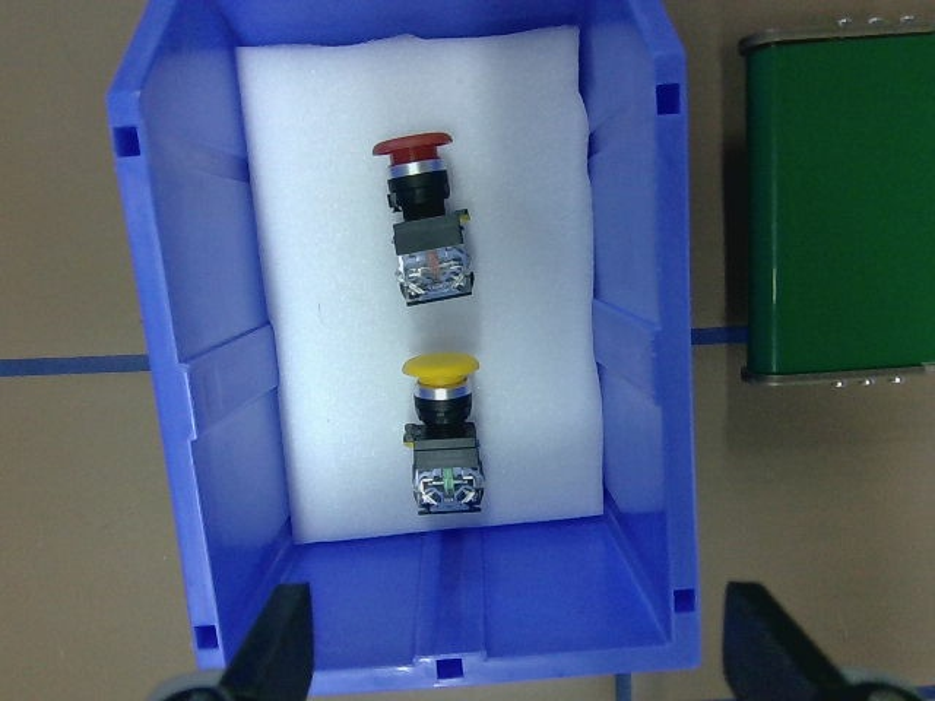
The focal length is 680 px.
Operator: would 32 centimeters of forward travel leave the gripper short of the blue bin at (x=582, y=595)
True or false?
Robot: False.
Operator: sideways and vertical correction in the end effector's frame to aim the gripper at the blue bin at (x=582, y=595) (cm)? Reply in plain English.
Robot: It's 3.6 centimeters right and 6.8 centimeters down in the gripper's frame.
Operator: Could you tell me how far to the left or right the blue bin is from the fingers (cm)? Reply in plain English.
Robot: It's 3.6 centimeters right.
